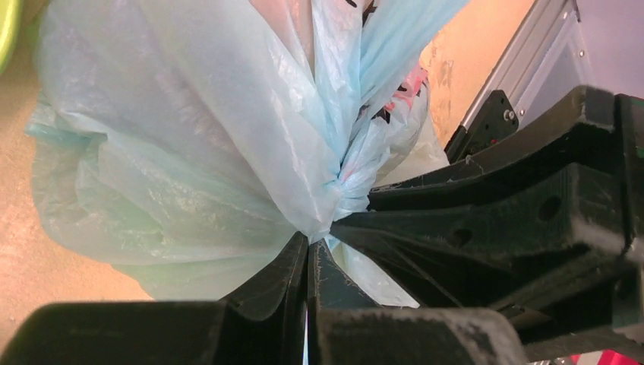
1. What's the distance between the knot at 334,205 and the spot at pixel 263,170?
around 0.033 m
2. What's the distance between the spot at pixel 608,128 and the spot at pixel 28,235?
around 0.278 m
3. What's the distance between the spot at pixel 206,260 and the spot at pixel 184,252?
around 0.012 m
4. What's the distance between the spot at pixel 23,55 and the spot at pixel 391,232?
around 0.212 m
